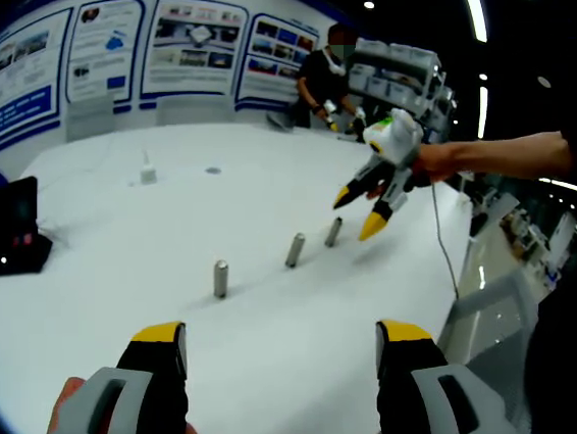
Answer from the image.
the depth at the spring @ (297, 249) in mm?
around 298 mm
which one is more distant the surface at (301, 46) or the surface at (191, 204)
the surface at (301, 46)
What is the distance between the camera and the surface at (387, 314) in mm?
around 277 mm
For this image, is the camera closer to the surface at (323, 131) or not, when compared with the surface at (381, 260)?
no
